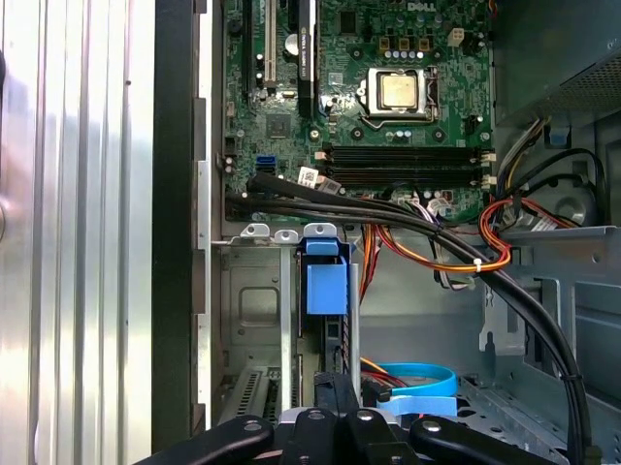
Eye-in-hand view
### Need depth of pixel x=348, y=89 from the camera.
0.350 meters

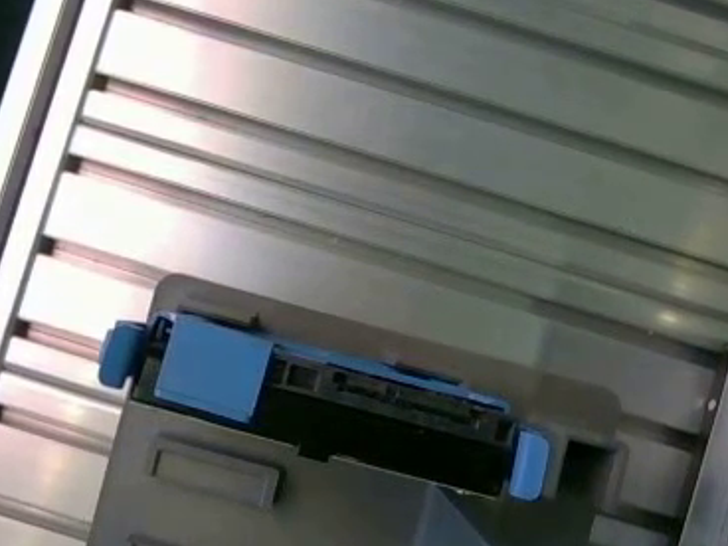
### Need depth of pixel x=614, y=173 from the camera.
0.374 meters

